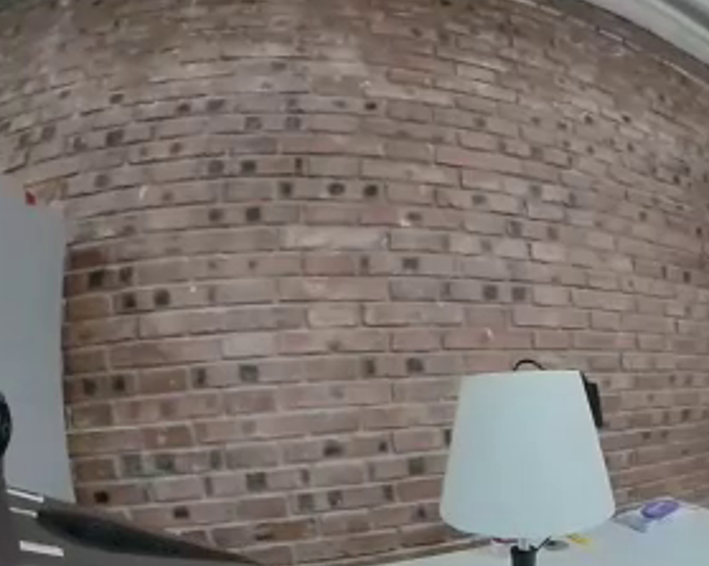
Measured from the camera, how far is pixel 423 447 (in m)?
0.801

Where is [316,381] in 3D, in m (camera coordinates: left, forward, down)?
(0.087, 0.832, 0.207)

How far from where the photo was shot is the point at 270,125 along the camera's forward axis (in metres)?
0.979

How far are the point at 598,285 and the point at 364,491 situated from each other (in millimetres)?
827

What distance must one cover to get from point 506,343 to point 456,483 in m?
0.582

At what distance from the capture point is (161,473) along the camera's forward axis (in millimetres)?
765

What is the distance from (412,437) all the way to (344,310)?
322 millimetres

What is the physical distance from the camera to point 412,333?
872 mm

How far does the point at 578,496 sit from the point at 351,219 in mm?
762

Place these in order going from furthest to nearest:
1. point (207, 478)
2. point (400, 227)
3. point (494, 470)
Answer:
point (400, 227) > point (207, 478) > point (494, 470)

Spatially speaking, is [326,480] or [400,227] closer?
[326,480]

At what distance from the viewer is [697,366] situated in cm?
90.9

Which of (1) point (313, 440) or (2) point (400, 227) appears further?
(2) point (400, 227)

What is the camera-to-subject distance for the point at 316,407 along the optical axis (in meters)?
0.817

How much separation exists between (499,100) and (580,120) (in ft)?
0.900

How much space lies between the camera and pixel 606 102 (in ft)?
3.689

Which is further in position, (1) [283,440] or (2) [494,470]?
(1) [283,440]

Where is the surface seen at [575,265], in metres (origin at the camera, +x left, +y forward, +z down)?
(-0.580, 0.952, -0.079)

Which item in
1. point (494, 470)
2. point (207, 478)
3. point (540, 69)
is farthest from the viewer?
point (540, 69)

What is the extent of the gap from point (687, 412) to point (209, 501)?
138.1 centimetres

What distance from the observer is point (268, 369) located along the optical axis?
0.834 meters

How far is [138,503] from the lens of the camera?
2.445ft

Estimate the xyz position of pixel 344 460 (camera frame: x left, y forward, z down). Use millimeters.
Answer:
(37, 788, 377)
